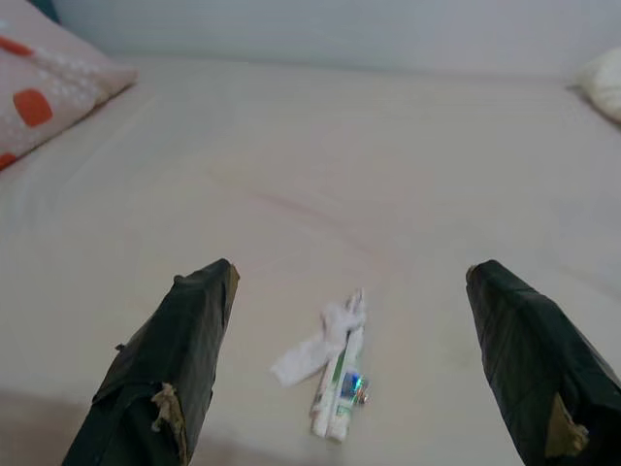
The camera sees the point at (104, 395) at a depth of 2.4 inches.
From the viewpoint of this photo, the point at (209, 58) is 37.8 inches away.
The range from the camera to the point at (504, 314) is 3.3 inches.
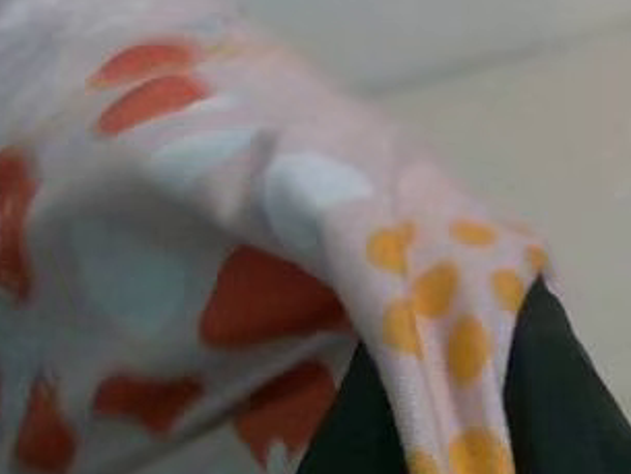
The camera sees the cloth located at (135, 249) at a depth of 5.8 inches.
From the viewpoint of this photo, the point at (389, 365) is 2.8 inches away.
The range from the camera to the point at (369, 460) is 2.7 inches.
